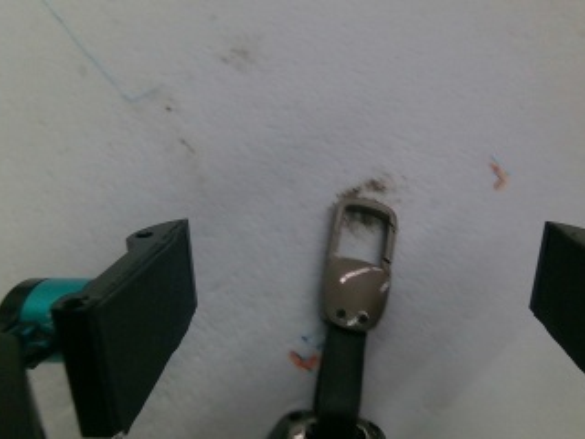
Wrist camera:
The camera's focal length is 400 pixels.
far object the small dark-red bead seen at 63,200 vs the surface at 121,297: not in this picture
sensor-to-key fob seen at 357,275 distance: 12.2 cm
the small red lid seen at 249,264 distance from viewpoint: not in frame
distance from camera to the surface at 562,331: 8.4 cm
est. distance the surface at 578,165 to the surface at 351,344: 12.0 cm
